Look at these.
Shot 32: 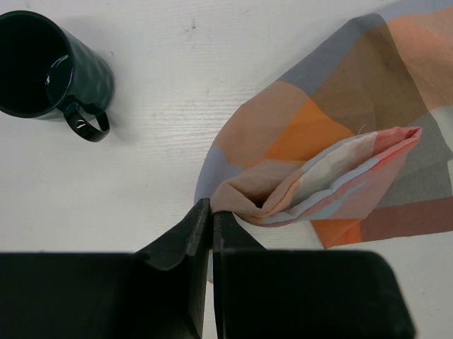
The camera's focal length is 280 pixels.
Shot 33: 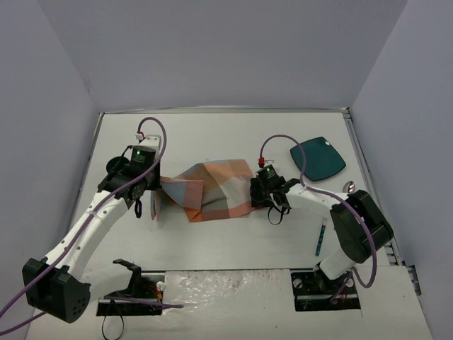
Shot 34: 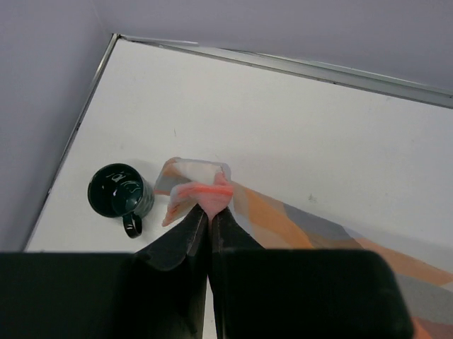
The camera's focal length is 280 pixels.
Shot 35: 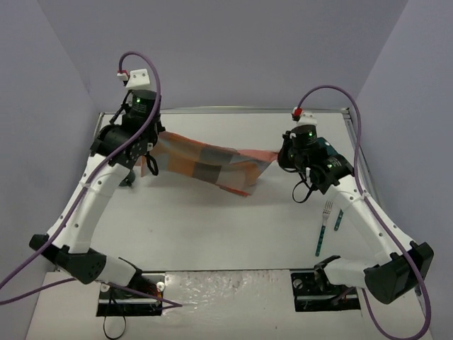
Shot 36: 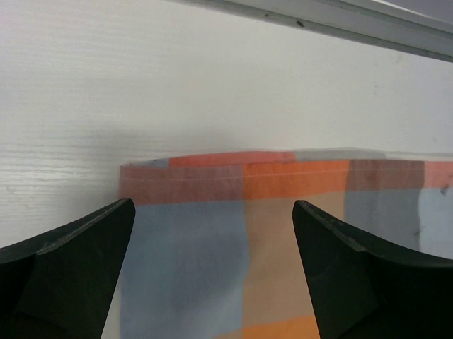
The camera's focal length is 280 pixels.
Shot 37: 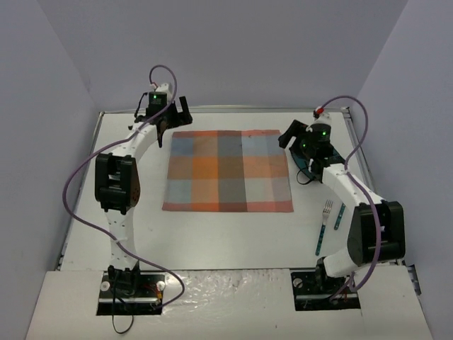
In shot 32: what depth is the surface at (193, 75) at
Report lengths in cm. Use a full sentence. Along the camera's viewing axis, the surface at (193, 75) is 30.3 centimetres out.
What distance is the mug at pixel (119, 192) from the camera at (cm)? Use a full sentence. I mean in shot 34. From where the picture was taken, the mug at pixel (119, 192) is about 51.4 centimetres away.
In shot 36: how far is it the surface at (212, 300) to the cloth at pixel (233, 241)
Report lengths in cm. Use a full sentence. The direct distance between the surface at (212, 300) and the cloth at pixel (233, 241) works out to 4.7 centimetres.
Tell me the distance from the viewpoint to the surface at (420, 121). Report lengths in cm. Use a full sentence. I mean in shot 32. From the lens, the surface at (420, 121) is about 28.6 centimetres away.
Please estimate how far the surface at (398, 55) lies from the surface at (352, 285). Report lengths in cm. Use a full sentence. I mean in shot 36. The distance from the surface at (398, 55) to the surface at (352, 285) is 29.4 centimetres.
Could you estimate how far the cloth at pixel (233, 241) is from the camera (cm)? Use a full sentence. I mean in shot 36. The camera is separated from the cloth at pixel (233, 241) by 21.6 centimetres.
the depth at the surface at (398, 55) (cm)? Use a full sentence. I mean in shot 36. The camera sees the surface at (398, 55) at a depth of 28.5 centimetres.
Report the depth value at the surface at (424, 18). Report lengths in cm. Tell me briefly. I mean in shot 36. The depth at the surface at (424, 18) is 29.6 centimetres.
